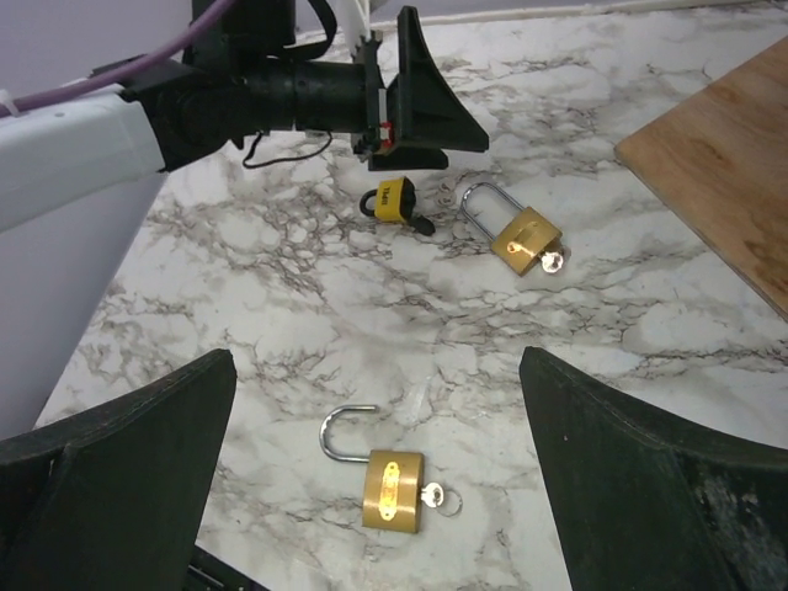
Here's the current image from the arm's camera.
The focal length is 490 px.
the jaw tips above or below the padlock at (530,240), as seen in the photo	below
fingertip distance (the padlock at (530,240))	0.355 m
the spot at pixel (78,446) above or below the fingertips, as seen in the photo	below
